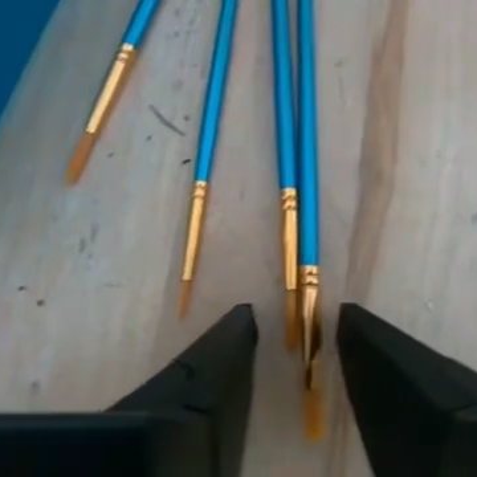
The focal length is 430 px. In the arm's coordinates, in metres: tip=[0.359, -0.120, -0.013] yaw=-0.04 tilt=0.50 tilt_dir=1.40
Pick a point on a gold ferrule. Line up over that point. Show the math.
Gold ferrule: pixel (114, 81)
Where the gripper would land: (292, 318)
Offset right in the image ≈ -0.046 m
Offset up in the image ≈ 0.061 m
Image right, in the arm's axes = (cos(yaw), sin(yaw)) = (cos(-0.04), sin(-0.04)) = (0.999, -0.040)
Image up, in the arm's axes = (-sin(yaw), cos(yaw)) = (0.040, 0.999)
Move = offset right × image right + offset up × image up = -0.046 × (0.999, -0.040) + 0.061 × (0.040, 0.999) = (-0.044, 0.063) m
New position = tip + move = (0.359, -0.120) + (-0.044, 0.063) = (0.315, -0.057) m
Distance to move = √((-0.044)² + 0.063²) = 0.077 m
Lined up before moving (within 0.02 m)? 0.077 ≥ 0.02, so no
